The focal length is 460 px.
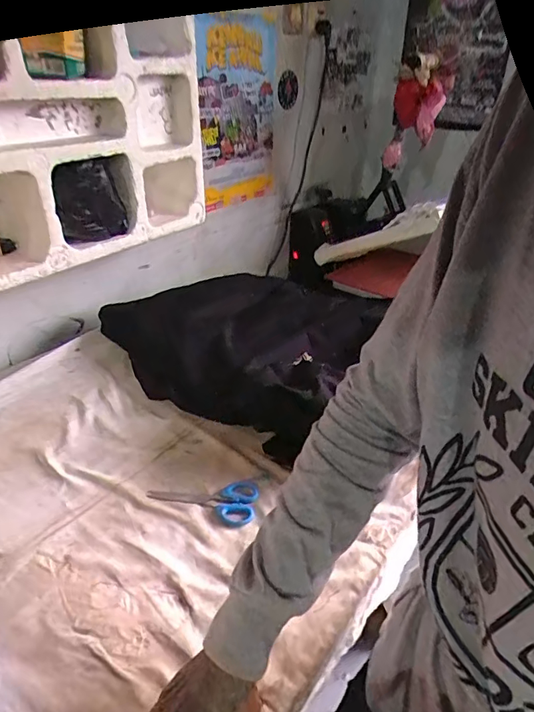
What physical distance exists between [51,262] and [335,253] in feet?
2.590

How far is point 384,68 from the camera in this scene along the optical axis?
1497mm

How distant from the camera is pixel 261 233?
1.375m

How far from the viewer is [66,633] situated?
0.487 m

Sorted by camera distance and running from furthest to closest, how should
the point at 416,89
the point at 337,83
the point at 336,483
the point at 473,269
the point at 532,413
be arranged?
1. the point at 337,83
2. the point at 416,89
3. the point at 336,483
4. the point at 473,269
5. the point at 532,413

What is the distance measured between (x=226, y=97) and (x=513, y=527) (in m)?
1.091

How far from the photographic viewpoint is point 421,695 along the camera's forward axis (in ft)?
1.384

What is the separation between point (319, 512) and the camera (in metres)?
0.399

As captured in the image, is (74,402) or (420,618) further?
(74,402)

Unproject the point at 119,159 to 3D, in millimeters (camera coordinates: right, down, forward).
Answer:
(-256, -343, 810)

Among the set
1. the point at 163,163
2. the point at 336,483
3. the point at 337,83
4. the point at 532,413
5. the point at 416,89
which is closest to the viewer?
the point at 532,413

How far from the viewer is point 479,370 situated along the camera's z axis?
287mm

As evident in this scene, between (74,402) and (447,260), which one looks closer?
(447,260)

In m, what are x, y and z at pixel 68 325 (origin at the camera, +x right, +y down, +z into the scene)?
(-0.428, -0.065, 1.003)

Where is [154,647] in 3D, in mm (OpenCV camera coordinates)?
(-116, 300, 478)

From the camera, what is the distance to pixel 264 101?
4.109 ft

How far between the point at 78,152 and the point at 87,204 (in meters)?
0.089

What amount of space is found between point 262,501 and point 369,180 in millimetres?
1340

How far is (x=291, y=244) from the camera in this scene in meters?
1.458

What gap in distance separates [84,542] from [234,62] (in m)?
1.049

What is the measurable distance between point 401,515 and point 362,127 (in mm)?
1327

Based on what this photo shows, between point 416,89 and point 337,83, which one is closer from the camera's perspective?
point 416,89

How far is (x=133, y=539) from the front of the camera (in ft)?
1.908
